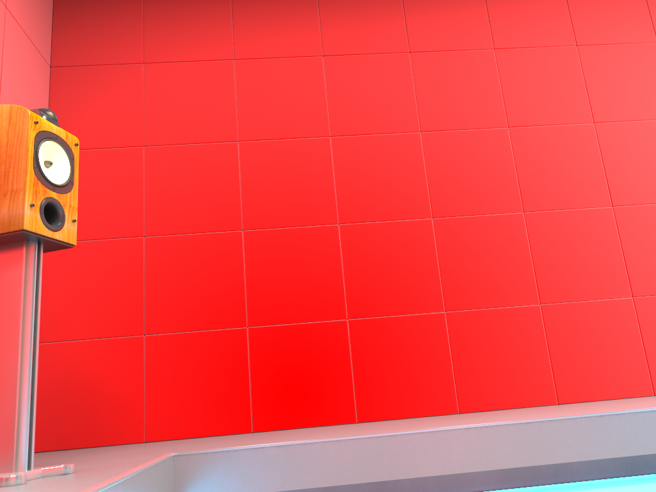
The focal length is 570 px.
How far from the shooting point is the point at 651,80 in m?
3.31

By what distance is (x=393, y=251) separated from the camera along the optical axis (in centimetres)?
295

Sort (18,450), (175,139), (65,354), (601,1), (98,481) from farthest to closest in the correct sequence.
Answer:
1. (601,1)
2. (175,139)
3. (65,354)
4. (18,450)
5. (98,481)

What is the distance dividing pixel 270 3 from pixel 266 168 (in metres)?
1.02

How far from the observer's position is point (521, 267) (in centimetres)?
297

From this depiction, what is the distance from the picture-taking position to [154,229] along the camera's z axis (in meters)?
2.91

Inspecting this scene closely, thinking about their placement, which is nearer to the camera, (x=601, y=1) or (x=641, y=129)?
(x=641, y=129)

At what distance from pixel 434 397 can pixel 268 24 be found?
2.24 metres

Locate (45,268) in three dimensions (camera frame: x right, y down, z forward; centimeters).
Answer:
(-141, 11, 283)

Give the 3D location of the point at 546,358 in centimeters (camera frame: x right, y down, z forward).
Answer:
(110, 57, 286)

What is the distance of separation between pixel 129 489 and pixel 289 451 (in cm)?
65

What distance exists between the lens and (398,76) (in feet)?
10.6

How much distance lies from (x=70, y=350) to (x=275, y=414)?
1.03 m

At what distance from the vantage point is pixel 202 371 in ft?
9.00

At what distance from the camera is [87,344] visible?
274cm

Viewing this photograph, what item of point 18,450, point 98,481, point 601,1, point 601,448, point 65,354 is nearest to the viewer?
point 98,481

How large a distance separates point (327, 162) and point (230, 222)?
608mm

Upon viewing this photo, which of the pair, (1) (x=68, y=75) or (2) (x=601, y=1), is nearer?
(1) (x=68, y=75)

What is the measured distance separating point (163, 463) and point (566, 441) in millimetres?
1358

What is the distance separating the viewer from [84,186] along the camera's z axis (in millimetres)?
2946

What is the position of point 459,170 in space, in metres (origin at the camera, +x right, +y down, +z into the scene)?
(0.71, -0.41, 3.09)

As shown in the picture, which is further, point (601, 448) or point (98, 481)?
point (601, 448)

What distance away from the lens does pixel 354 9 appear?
131 inches
